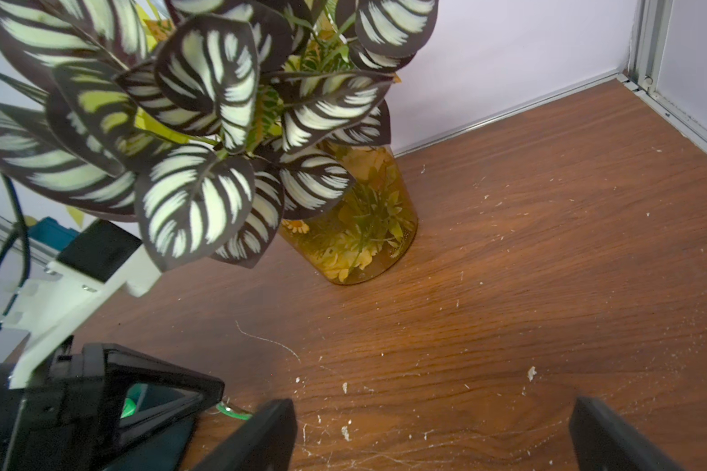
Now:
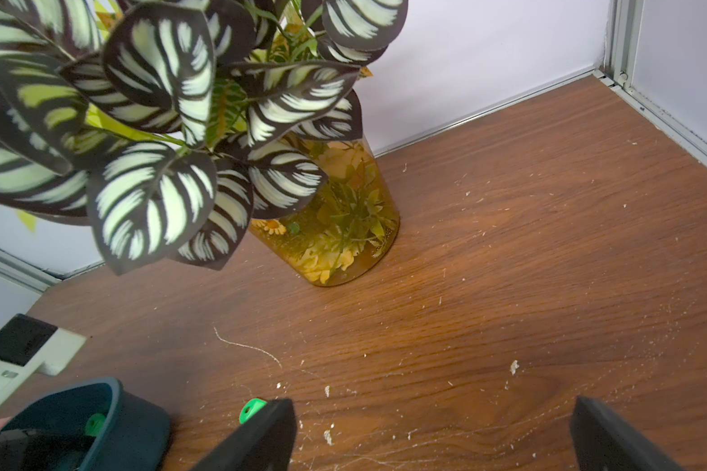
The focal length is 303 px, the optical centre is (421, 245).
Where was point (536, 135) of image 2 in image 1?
[557, 140]
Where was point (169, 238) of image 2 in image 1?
[210, 238]
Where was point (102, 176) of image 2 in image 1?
[149, 177]
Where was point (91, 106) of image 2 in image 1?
[139, 110]
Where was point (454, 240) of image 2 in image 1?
[472, 244]
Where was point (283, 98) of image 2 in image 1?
[318, 104]
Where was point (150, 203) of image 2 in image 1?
[193, 204]
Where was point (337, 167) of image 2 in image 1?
[360, 169]
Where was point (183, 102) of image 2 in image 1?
[225, 107]
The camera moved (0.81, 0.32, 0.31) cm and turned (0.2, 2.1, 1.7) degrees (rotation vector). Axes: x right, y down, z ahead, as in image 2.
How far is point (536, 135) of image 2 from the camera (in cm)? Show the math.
Match in image 1: (557, 140)
Lens distortion: small, but non-square pixels can throw off triangulation
Depth by eye ≈ 41.3 cm
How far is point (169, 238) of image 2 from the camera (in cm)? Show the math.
Match in image 1: (210, 238)
Lens distortion: small
Without the rotation = (210, 238) rotated by (-0.2, -2.1, -1.7) degrees = (193, 245)
Disparity in x = 193 - 169 = 24 px
Pixels from centre = 193 - 421 = -228 px
Depth = (focal length × move right - pixels from centre × move ahead) / disparity = (303 × 0.81 - (-228) × 0.31) / 24 = (245.43 - (-70.68)) / 24 = 316.11 / 24 = 13.2 cm
